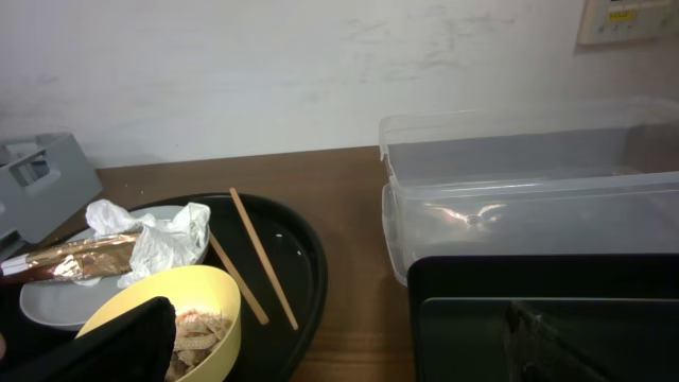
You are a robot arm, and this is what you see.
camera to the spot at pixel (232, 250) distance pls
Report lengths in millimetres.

392 mm

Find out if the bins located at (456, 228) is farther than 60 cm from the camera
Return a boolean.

False

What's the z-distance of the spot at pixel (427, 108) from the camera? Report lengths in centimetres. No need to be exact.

58 cm

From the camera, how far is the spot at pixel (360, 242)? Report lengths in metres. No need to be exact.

0.39 m

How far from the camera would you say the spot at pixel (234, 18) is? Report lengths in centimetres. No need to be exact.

53 cm

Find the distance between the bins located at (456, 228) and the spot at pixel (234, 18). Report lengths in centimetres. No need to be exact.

46 cm

